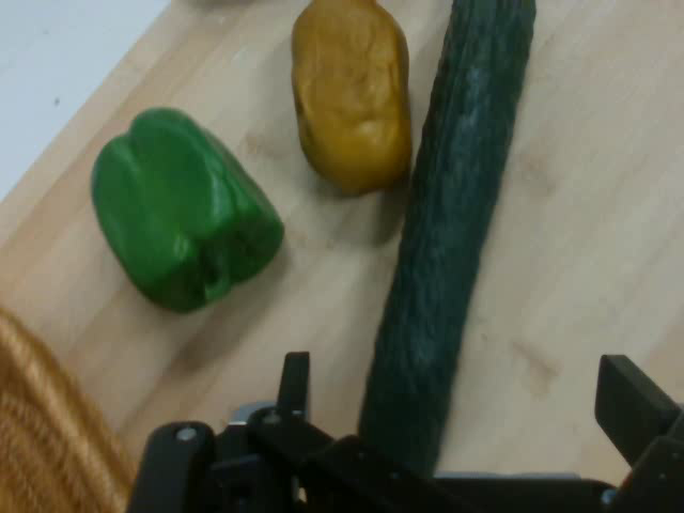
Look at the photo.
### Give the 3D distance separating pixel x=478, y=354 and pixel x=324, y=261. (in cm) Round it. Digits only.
8

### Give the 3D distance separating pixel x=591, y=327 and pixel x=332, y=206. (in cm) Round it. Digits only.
13

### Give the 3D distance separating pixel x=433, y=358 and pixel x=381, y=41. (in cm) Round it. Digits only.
13

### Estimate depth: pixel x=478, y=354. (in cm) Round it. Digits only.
29

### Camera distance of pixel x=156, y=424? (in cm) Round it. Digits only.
31

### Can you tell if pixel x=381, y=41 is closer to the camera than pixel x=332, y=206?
Yes

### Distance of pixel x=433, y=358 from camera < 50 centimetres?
Yes

